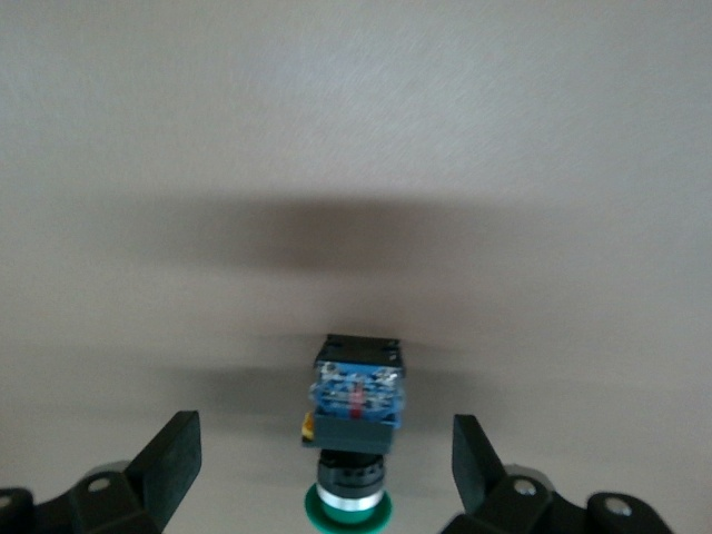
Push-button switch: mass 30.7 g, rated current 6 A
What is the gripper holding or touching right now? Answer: Nothing that can be seen.
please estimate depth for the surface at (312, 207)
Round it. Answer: 7 inches
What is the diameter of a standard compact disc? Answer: A standard compact disc is 12 centimetres in diameter.
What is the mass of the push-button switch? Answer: The mass of the push-button switch is 30.7 g.
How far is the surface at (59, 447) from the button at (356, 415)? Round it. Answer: 6 inches
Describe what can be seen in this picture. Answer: A push-button switch with a green end and a partly clear blue body sits between two black gripper fingers, in front of a plain pale surface with soft shadows.
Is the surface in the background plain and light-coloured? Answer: Yes, it is.
